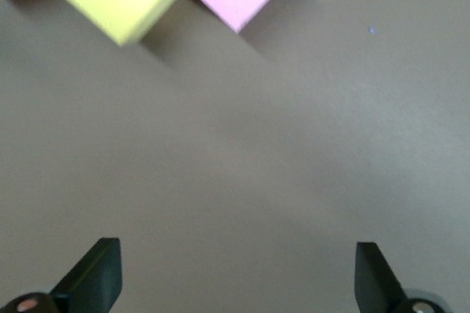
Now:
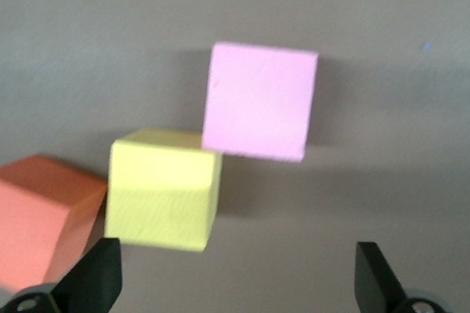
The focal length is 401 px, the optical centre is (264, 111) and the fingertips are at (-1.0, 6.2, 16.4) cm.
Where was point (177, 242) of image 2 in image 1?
[103, 24]
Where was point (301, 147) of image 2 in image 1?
[241, 24]
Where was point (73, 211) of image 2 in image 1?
out of view
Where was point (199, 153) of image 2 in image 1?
out of view
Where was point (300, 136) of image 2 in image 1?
[246, 14]
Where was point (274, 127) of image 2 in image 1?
out of view
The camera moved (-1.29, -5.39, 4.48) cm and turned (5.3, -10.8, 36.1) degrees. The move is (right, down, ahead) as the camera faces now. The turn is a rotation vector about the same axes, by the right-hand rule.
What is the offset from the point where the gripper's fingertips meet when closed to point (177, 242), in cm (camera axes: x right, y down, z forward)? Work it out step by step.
In image 1: (103, 24)
Lens distortion: small
Without the rotation = (103, 24) rotated by (-5.3, 10.8, -36.1) degrees = (174, 146)
Shift in y = 146 - 242 = -96 px
Pixels from centre = 146 - 111 = 35 px
Depth = (focal length * move down - pixels from centre * move ahead) / shift = (401 * (-5.39) - 35 * 4.48) / (-96) = (-2161.39 - 156.8) / (-96) = -2318.19 / (-96) = 24.1 cm
Right of the camera = (x - centre x) * depth / focal length = (177 - 264) * 24.1 / 401 = -5.2 cm
Down from the camera = (y - centre y) * depth / focal length = (242 - 111) * 24.1 / 401 = 7.9 cm
Offset = (right, down, depth) - fingertips = (-5.2, 7.9, 24.1) - (-1.0, 6.2, 16.4) = (-4.2, 1.7, 7.7) cm
If I closed now, would that point be between the fingertips? no
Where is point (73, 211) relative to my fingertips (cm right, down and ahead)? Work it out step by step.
In image 1: out of view, so can't triangulate
Depth: about 24.7 cm
Right of the camera = (x - centre x) * depth / focal length = (73 - 264) * 24.7 / 401 = -11.8 cm
Down from the camera = (y - centre y) * depth / focal length = (211 - 111) * 24.7 / 401 = 6.2 cm
Offset = (right, down, depth) - fingertips = (-11.8, 6.2, 24.7) - (-1.0, 6.2, 16.4) = (-10.8, 0.0, 8.3) cm
If I closed now, would that point be between the fingertips? no
